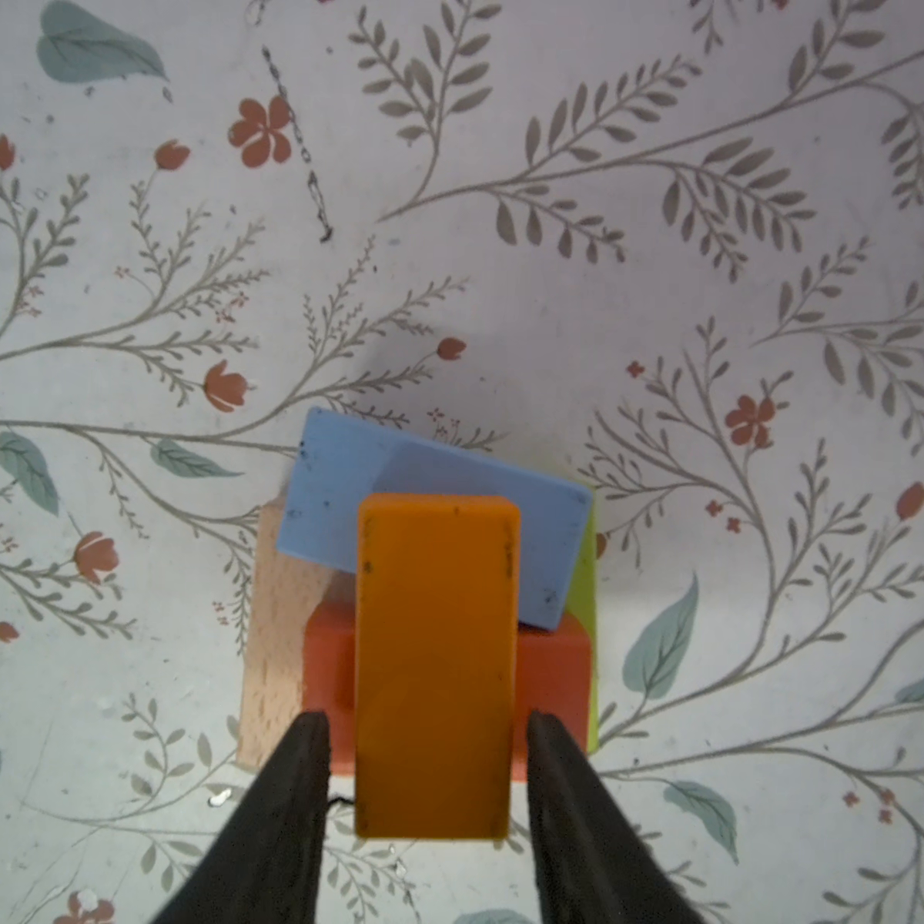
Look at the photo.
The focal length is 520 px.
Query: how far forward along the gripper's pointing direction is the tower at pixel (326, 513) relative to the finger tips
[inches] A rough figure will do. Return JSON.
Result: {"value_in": 1}
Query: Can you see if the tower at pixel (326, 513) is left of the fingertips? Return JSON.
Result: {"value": true}
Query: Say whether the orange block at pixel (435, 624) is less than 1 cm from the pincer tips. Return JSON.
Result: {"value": false}
